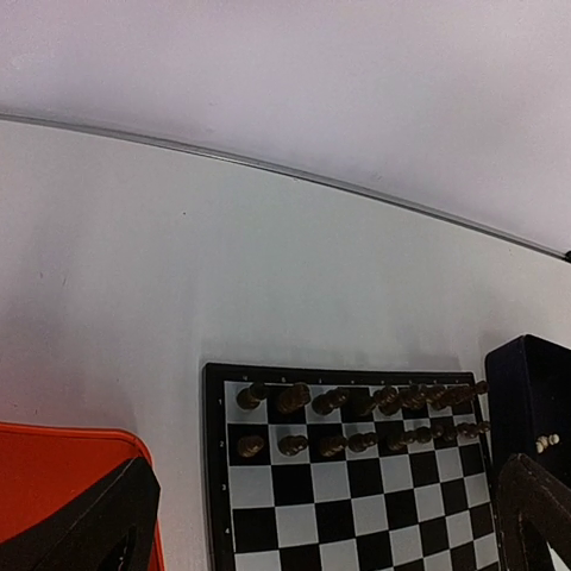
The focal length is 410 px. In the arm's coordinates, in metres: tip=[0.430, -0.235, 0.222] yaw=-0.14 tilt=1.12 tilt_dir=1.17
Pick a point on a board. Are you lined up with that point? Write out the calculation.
Board: at (381, 508)
Going straight down, the gripper lands at: (184, 503)
Offset right in the picture: about 0.154 m
Offset up in the picture: about 0.005 m
Picture right, in the arm's axes = (cos(yaw), sin(yaw)) = (cos(-0.14), sin(-0.14)) = (0.990, -0.140)
Picture up, in the arm's axes = (-sin(yaw), cos(yaw)) = (0.140, 0.990)
Move = offset right * picture right + offset up * picture up = 0.154 * (0.990, -0.140) + 0.005 * (0.140, 0.990) = (0.153, -0.017) m
New position = tip + move = (0.430, -0.235) + (0.153, -0.017) = (0.583, -0.252) m
Length of the move = sqrt(0.153^2 + (-0.017)^2) = 0.154 m
Lined up (within 0.02 m)? 0.154 >= 0.02, so no
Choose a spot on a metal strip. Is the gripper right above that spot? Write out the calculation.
Metal strip: at (154, 142)
Going straight down, the gripper lands at: (184, 503)
Offset right in the picture: about -0.105 m
Offset up in the picture: about 0.350 m
Picture right, in the arm's axes = (cos(yaw), sin(yaw)) = (cos(-0.14), sin(-0.14)) = (0.990, -0.140)
Picture up, in the arm's axes = (-sin(yaw), cos(yaw)) = (0.140, 0.990)
Move = offset right * picture right + offset up * picture up = -0.105 * (0.990, -0.140) + 0.350 * (0.140, 0.990) = (-0.055, 0.361) m
New position = tip + move = (0.430, -0.235) + (-0.055, 0.361) = (0.375, 0.126) m
Length of the move = sqrt((-0.055)^2 + 0.361^2) = 0.365 m
Lined up (within 0.02 m)? 0.365 >= 0.02, so no
